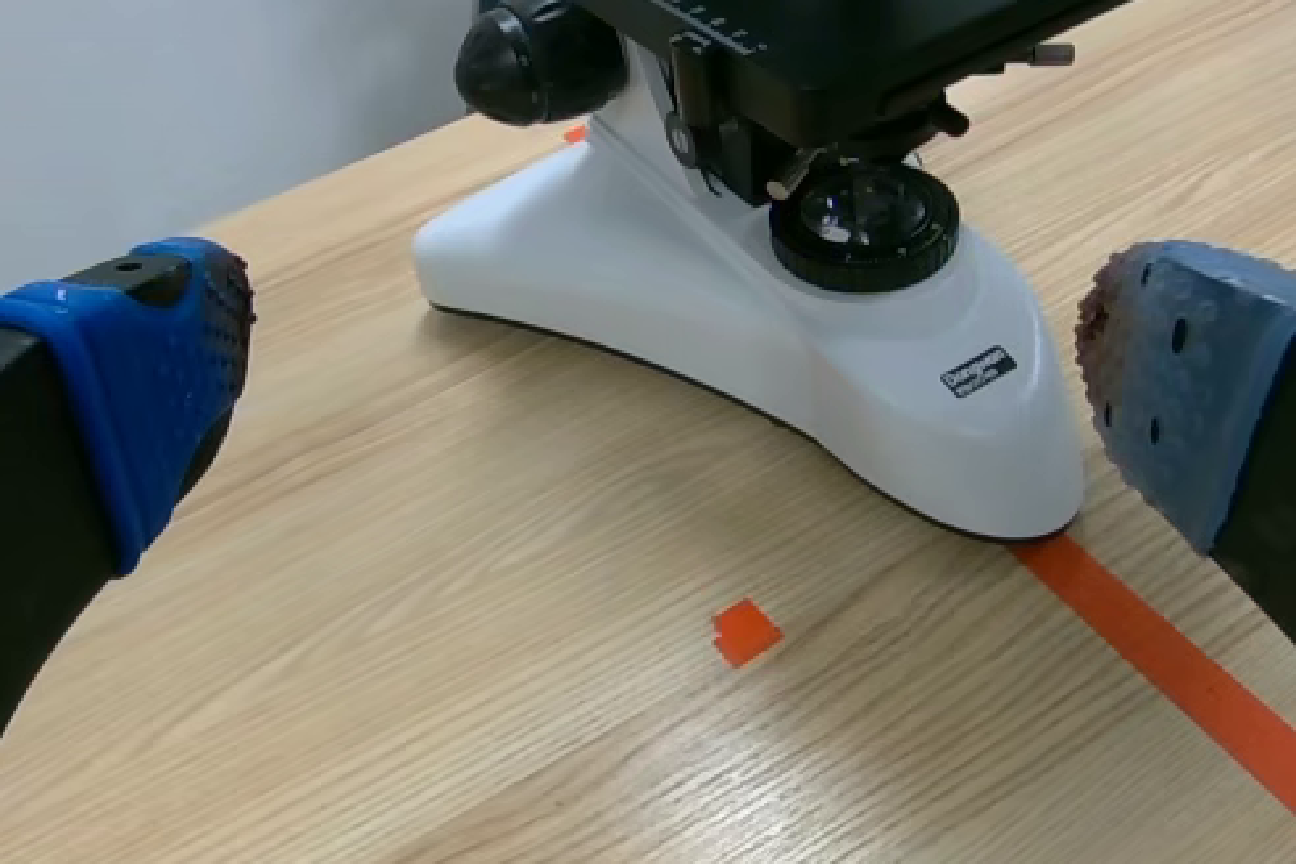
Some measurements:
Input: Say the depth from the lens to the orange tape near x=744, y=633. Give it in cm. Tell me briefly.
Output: 34.1 cm or so.
